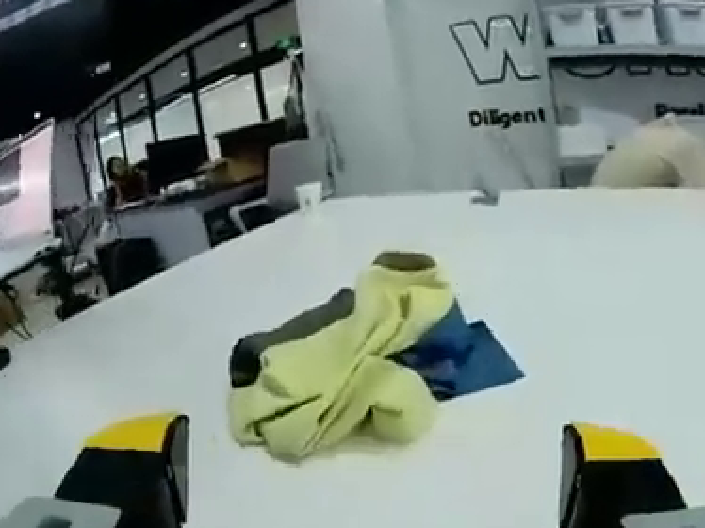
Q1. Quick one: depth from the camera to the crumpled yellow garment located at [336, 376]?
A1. 300 mm.

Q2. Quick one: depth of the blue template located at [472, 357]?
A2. 334 mm.

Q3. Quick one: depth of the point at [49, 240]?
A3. 595 mm.

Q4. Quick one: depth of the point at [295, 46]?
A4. 3370 mm.

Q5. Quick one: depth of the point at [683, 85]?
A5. 1670 mm.

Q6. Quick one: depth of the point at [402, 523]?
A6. 194 mm.

